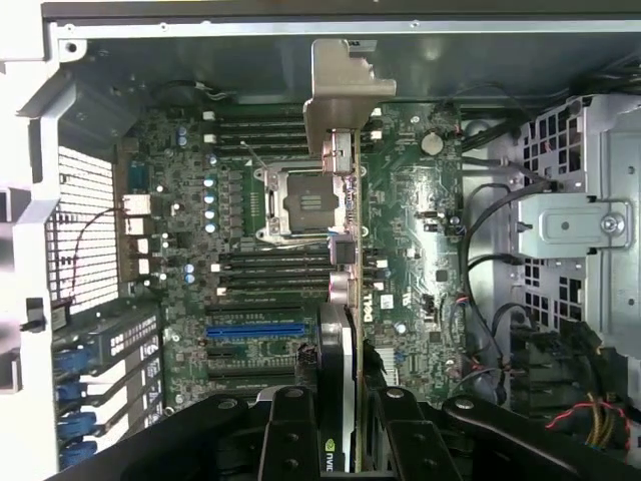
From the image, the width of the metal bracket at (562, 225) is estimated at 4.7 cm.
